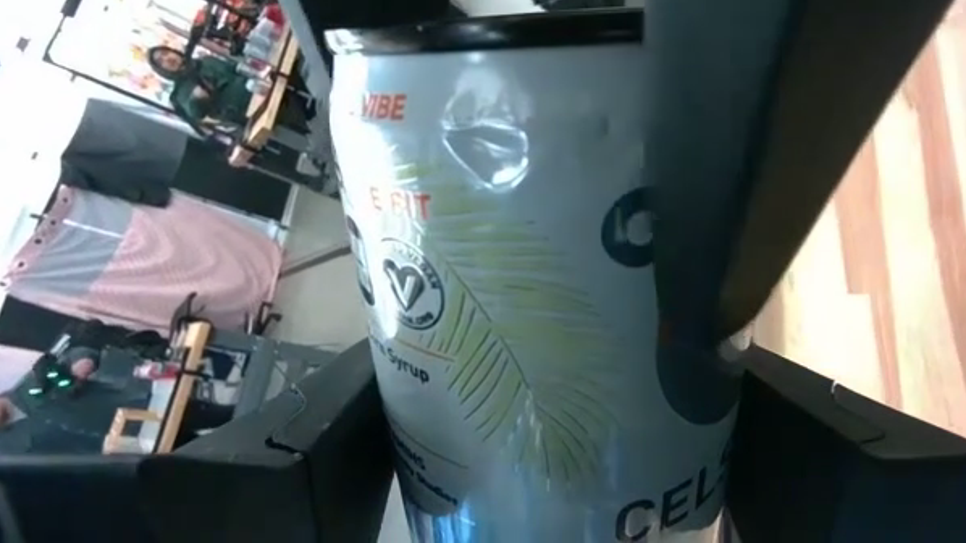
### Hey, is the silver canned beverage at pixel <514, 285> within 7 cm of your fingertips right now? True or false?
true

